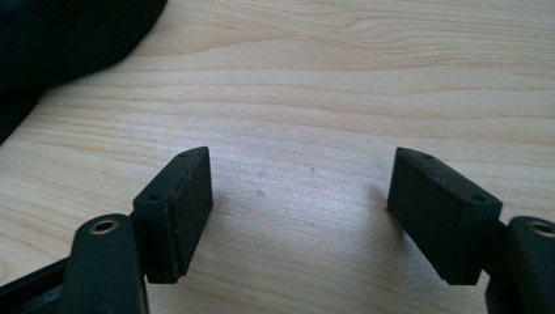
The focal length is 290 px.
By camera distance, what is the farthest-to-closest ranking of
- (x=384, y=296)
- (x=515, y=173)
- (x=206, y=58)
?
(x=206, y=58) > (x=515, y=173) > (x=384, y=296)

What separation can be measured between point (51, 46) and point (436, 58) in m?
0.176

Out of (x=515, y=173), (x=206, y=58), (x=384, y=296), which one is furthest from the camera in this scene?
(x=206, y=58)

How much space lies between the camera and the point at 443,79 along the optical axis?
0.441ft

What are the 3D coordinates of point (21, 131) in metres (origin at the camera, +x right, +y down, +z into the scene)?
(-0.109, -0.011, 0.120)

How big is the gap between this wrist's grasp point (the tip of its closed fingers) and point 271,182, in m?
0.012

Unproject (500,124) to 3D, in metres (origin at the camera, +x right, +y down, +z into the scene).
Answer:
(0.097, -0.014, 0.122)

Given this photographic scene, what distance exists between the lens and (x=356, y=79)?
0.134m

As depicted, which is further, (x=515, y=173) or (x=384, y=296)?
(x=515, y=173)

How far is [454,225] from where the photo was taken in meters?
0.063

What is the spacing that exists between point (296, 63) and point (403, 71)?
5.2 cm

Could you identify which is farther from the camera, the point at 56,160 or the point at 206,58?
the point at 206,58

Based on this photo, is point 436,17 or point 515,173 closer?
point 515,173

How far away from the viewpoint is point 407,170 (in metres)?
0.080

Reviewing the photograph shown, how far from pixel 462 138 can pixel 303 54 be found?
81 mm

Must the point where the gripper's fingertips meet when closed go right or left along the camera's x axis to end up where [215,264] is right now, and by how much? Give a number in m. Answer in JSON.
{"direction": "left", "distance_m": 0.029}

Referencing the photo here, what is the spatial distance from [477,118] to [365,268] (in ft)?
0.280

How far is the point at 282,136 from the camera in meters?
0.118

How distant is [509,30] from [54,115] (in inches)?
9.08

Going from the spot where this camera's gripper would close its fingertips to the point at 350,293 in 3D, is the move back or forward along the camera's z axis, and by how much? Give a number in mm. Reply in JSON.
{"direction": "back", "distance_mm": 23}

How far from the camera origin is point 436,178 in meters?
0.069

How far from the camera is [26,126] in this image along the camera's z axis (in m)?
0.121

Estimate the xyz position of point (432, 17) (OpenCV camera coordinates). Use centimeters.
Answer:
(8.6, -7.7, 15.7)

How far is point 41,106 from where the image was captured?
126mm

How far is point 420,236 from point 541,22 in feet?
0.537

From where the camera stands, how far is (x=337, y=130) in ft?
0.393

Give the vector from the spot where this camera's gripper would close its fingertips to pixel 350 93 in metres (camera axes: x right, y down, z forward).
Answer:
(0.024, -0.035, 0.017)
